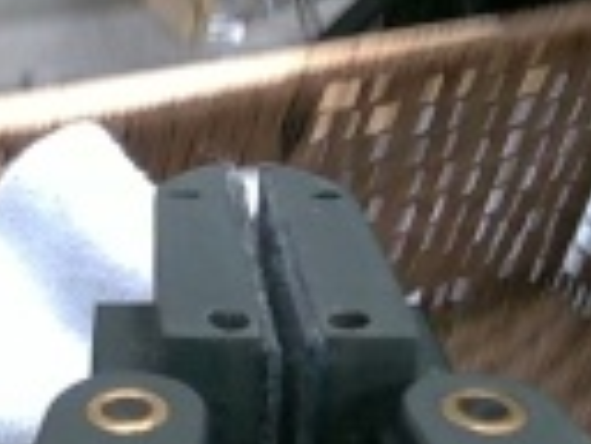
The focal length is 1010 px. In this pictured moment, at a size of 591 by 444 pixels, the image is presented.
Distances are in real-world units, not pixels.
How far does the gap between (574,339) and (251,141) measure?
16.6cm

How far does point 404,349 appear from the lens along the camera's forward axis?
82mm

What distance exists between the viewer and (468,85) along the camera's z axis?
305 millimetres

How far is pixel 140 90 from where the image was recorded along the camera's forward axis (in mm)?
246

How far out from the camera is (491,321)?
0.37 metres

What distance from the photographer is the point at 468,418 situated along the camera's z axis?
0.08 metres

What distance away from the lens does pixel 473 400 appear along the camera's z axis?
3.04 inches

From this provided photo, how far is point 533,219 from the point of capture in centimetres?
36.6

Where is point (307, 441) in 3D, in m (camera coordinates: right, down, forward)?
(0.001, 0.018, 0.083)

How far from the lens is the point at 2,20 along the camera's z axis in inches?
66.79

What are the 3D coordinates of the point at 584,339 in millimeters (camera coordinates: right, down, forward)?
(100, 41, 375)

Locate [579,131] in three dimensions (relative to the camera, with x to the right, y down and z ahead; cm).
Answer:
(9.3, -3.0, 35.1)

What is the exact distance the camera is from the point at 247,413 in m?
0.08
